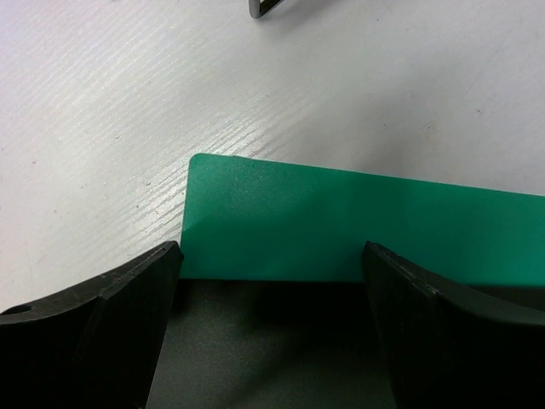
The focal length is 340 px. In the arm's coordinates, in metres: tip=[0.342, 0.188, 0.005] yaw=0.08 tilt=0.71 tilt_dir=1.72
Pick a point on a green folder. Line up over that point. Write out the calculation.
Green folder: at (264, 221)
Where the gripper would land: (269, 250)
Gap right in the image ~ -0.002 m
Gap up in the image ~ 0.013 m
Image right, in the arm's axes = (cos(yaw), sin(yaw)) = (cos(0.08), sin(0.08)) = (0.997, 0.080)
Image up, in the arm's axes = (-sin(yaw), cos(yaw)) = (-0.080, 0.997)
Move = gap right * image right + gap up * image up = -0.002 * (0.997, 0.080) + 0.013 * (-0.080, 0.997) = (-0.003, 0.013) m
Target = tip + move = (0.342, 0.188) + (-0.003, 0.013) = (0.339, 0.201) m
Length of the move = sqrt((-0.003)**2 + 0.013**2) = 0.013 m
Lined up before the move (within 0.02 m)? 0.013 < 0.02, so yes
